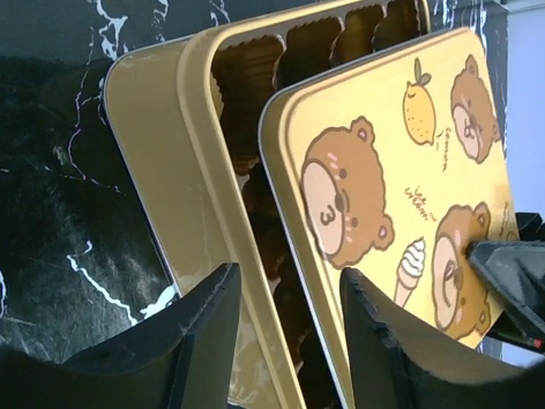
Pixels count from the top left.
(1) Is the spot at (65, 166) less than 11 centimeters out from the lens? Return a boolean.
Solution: False
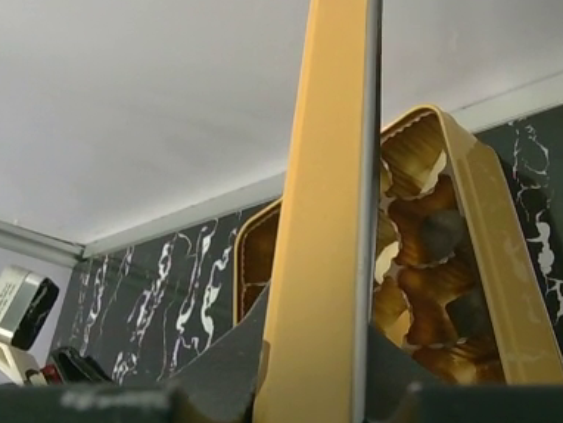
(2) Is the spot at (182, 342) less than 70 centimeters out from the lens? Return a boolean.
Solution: True
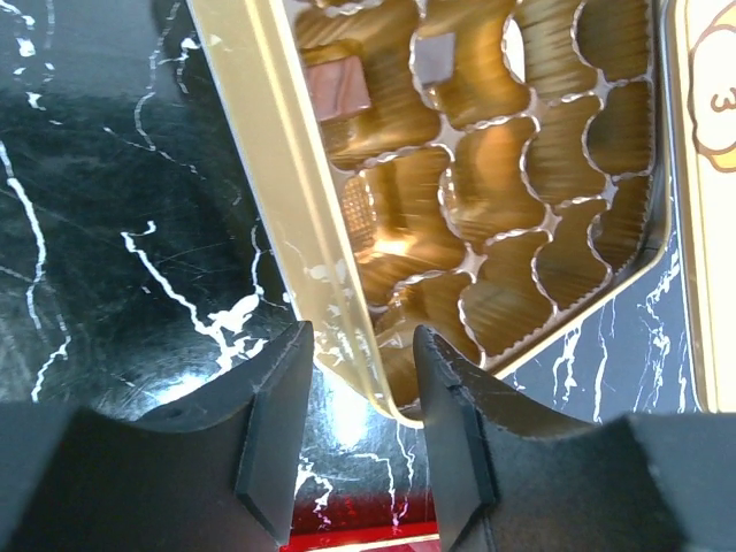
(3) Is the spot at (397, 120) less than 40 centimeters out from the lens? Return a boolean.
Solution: True
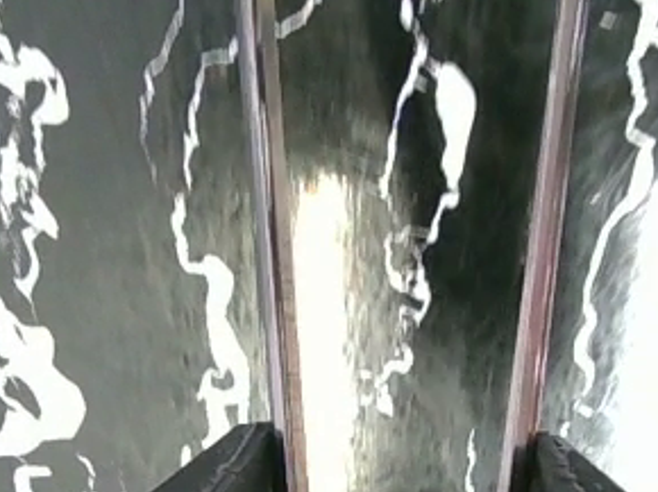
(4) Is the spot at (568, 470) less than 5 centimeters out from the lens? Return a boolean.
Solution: False
